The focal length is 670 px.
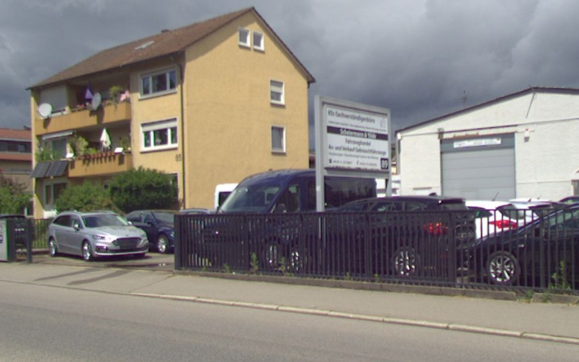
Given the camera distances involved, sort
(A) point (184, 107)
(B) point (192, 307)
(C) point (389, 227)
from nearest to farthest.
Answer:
(B) point (192, 307) < (C) point (389, 227) < (A) point (184, 107)

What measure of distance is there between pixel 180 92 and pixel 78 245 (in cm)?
1474

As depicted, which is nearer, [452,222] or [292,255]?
[452,222]

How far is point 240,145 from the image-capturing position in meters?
36.6

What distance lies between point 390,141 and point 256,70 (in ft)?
75.9

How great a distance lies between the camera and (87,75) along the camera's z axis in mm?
39151

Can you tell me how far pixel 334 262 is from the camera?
12684mm

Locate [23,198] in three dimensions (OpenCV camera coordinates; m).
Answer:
(-16.19, 1.01, 41.49)

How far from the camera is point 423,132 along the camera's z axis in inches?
1372

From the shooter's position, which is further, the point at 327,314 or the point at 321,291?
the point at 321,291

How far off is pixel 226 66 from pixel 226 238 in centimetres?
2253

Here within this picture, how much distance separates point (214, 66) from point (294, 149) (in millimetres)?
7452

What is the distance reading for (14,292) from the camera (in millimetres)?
13987

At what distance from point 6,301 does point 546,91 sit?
25839 mm

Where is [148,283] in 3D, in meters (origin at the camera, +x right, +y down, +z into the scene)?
(-3.07, 2.18, 14.74)

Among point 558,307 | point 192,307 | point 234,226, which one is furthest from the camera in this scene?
point 234,226

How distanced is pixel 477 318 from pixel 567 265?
7.37 ft

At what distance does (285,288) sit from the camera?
12.7 m

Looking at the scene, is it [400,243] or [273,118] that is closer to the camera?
[400,243]

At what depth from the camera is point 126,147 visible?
3687 centimetres

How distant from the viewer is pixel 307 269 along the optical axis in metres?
13.3

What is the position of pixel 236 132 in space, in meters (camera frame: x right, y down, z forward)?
(-2.84, -2.56, 36.43)

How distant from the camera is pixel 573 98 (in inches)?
1178
